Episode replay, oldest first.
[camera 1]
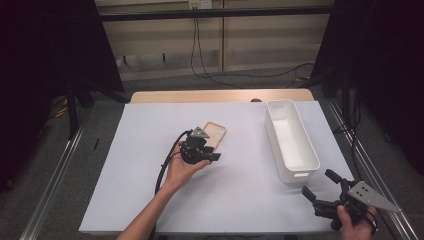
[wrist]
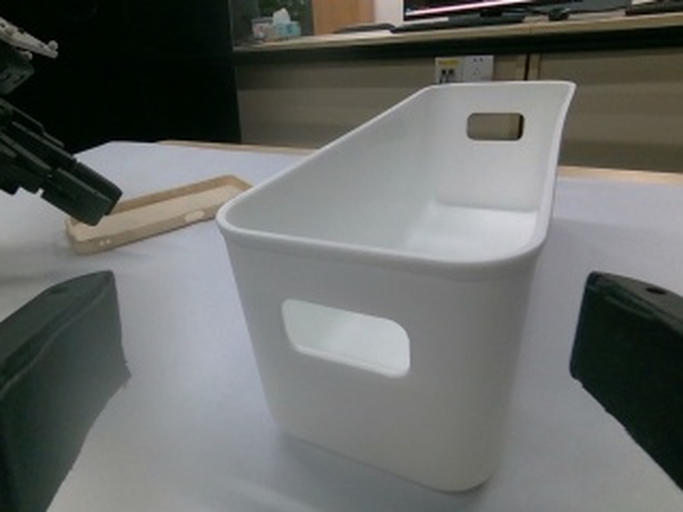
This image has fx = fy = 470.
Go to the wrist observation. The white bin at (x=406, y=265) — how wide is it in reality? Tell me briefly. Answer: Around 0.09 m, I'd say.
